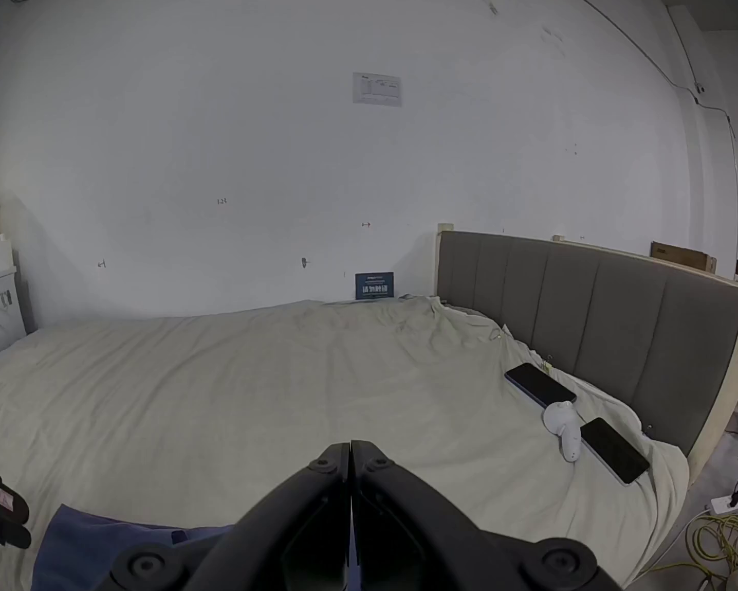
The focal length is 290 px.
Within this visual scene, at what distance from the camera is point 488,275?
883mm

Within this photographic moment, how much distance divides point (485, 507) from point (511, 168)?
5.054ft

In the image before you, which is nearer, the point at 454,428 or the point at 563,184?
the point at 454,428

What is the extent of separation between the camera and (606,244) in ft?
5.452

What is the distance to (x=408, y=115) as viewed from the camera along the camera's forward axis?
117.2cm

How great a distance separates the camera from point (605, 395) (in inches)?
16.52

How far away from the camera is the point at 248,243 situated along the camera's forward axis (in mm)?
1142

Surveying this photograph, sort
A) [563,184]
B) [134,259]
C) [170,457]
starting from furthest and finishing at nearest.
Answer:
1. [563,184]
2. [134,259]
3. [170,457]

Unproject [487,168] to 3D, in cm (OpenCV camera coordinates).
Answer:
(59.9, -64.6, 131.9)

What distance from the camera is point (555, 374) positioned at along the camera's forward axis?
54.6 cm

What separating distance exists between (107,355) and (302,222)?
0.888m

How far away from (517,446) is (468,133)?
1.371 meters

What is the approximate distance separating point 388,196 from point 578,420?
43.13 inches

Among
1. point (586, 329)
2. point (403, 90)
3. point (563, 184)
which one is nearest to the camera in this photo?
point (586, 329)

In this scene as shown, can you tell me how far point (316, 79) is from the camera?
3.419 feet

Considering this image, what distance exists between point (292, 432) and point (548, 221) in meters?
1.704

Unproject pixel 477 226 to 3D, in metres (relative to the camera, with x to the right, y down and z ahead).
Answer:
(0.540, -0.350, 1.373)

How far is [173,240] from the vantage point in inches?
41.45

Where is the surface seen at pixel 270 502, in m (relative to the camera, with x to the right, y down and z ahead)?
(-0.025, 0.053, 0.060)

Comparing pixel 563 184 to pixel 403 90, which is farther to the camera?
pixel 563 184

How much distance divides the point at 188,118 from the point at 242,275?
751mm

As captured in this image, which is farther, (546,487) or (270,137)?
(270,137)

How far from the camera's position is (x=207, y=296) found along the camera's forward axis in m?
1.139
